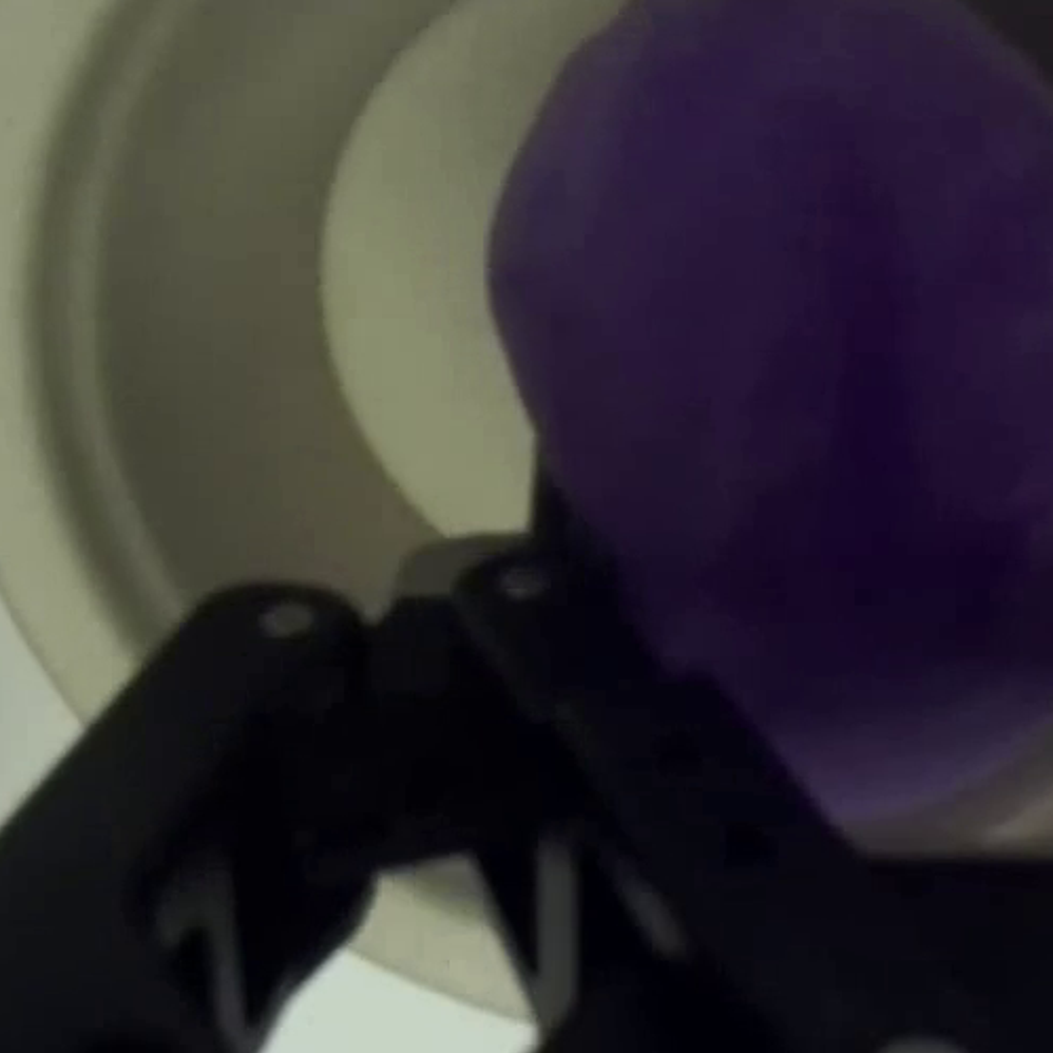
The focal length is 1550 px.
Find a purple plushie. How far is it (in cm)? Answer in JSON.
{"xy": [802, 241], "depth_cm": 13.0}
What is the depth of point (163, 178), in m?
0.166
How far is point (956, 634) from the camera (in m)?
0.133
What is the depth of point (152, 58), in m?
0.157
